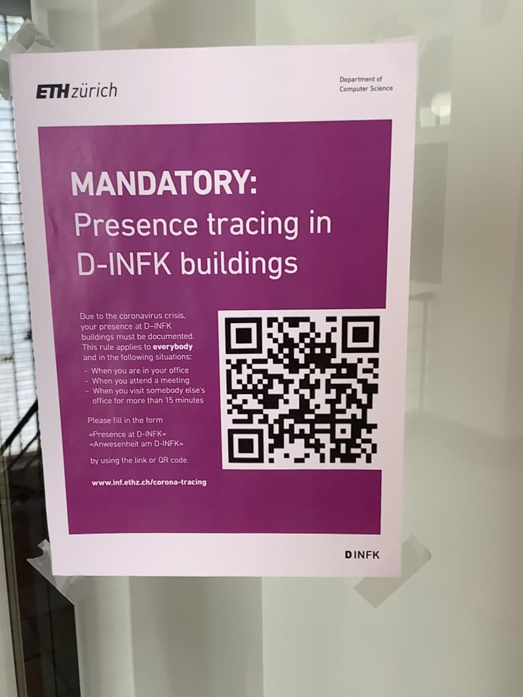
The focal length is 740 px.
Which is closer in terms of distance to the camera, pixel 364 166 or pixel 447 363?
pixel 364 166

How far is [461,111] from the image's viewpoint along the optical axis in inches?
33.6

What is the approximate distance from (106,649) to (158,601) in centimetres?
9

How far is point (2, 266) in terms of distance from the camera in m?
0.89

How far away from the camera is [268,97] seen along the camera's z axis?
387 millimetres

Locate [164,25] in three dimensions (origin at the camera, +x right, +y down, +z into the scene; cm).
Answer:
(-11, -37, 86)

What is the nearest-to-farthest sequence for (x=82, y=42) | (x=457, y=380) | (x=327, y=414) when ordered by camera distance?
(x=327, y=414), (x=82, y=42), (x=457, y=380)

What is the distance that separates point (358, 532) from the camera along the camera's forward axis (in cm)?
44

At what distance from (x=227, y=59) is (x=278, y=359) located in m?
0.16

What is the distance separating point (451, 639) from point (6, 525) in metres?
0.60

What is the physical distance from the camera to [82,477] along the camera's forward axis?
0.44 metres

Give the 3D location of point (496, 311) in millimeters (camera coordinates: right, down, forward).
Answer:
(274, -43, 868)

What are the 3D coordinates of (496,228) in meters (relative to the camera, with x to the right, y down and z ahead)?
(0.27, -0.14, 0.85)

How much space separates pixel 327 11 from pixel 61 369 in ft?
2.30

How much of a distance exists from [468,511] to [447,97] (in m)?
0.50

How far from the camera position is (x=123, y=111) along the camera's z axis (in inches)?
15.3

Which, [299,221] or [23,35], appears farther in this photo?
[23,35]

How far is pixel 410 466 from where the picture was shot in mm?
950

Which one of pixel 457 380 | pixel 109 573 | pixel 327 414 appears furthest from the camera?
pixel 457 380

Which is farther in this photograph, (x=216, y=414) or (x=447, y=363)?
(x=447, y=363)

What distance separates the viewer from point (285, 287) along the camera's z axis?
0.41m

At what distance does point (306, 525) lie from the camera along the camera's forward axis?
44 cm

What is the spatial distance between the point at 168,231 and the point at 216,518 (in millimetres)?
170
